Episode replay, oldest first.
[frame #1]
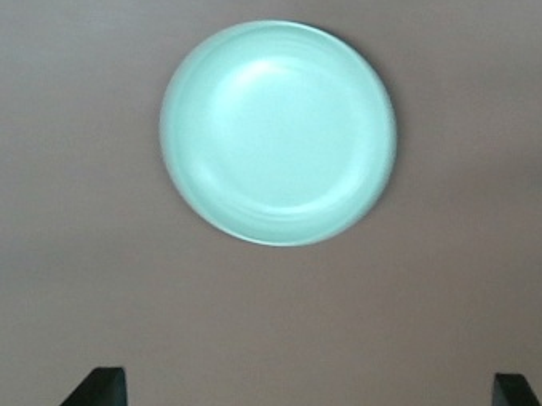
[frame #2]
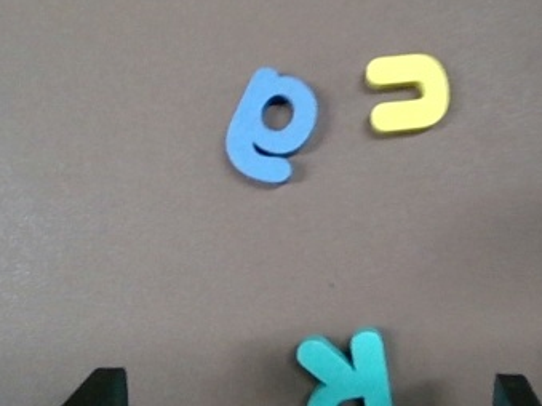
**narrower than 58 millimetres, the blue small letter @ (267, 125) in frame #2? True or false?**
True

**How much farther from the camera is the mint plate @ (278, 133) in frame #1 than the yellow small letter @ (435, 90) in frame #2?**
374 millimetres

